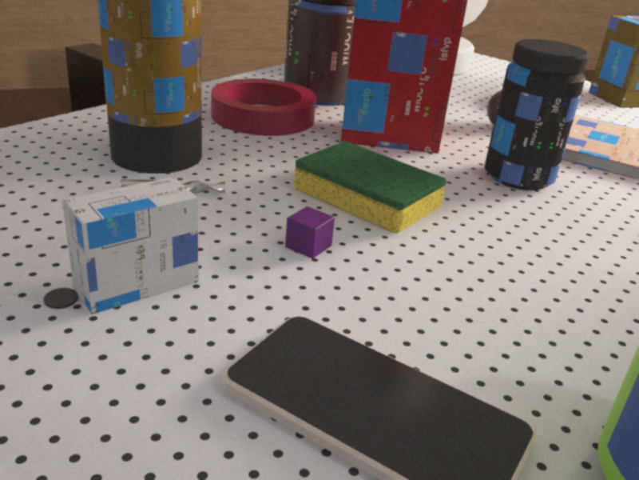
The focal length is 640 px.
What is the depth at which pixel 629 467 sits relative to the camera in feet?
0.871

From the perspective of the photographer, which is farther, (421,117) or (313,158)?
(421,117)

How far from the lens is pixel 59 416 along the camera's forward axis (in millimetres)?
292

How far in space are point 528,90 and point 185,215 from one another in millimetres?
302

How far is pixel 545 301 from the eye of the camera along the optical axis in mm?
409

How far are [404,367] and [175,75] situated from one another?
0.291 metres

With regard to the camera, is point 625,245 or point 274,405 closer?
point 274,405

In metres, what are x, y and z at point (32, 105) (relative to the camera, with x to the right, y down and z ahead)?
(-1.155, -0.541, 2.594)

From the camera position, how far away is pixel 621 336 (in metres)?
0.383

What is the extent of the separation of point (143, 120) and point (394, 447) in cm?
32.9

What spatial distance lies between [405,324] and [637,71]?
0.577 meters

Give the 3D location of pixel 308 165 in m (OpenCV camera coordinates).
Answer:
(-0.008, -0.058, 0.498)

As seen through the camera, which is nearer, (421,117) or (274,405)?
(274,405)

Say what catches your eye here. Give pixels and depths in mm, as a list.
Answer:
- coin (61,298): 365 mm
- cube (309,232): 420 mm
- box (132,242): 351 mm

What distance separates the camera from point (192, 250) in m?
0.379

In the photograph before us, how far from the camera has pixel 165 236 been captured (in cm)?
36.3

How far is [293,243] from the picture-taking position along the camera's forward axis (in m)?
0.432

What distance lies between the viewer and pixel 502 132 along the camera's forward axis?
0.541 meters
